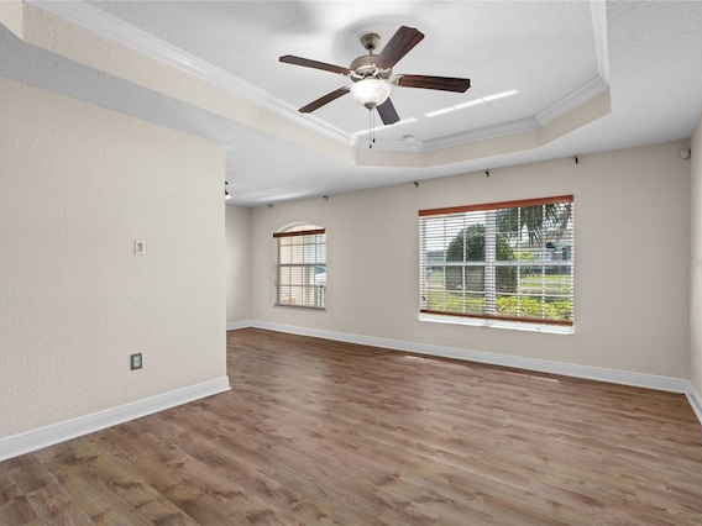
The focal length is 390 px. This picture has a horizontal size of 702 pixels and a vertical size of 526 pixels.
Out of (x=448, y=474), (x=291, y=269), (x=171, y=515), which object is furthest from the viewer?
(x=291, y=269)

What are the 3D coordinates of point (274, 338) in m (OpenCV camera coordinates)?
(-1.30, 1.29, 6.50)

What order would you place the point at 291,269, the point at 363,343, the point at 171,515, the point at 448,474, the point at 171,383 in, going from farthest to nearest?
the point at 291,269
the point at 363,343
the point at 171,383
the point at 448,474
the point at 171,515

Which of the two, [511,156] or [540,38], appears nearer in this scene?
[540,38]

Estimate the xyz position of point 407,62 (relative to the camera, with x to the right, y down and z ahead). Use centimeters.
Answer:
(41, -150, 289)

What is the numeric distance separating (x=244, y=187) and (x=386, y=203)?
219 centimetres

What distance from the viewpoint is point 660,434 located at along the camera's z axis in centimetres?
289

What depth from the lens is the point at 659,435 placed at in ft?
9.42

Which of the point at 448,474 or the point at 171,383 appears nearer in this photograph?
the point at 448,474

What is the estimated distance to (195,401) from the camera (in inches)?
136

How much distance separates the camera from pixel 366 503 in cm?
200

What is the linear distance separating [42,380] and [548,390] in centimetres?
426

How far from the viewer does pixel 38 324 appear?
255 cm

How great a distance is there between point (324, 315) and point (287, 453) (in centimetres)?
416

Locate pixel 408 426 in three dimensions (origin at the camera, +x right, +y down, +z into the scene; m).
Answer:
(0.44, 1.25, 2.97)

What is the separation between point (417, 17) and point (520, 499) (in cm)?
281

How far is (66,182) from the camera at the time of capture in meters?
2.70

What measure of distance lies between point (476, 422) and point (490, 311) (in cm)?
219

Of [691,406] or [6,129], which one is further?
[691,406]

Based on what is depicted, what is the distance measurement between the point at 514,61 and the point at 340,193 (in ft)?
12.4

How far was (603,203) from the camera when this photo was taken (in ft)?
13.9

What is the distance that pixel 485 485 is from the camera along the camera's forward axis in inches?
85.9

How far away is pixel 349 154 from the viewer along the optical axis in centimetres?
464
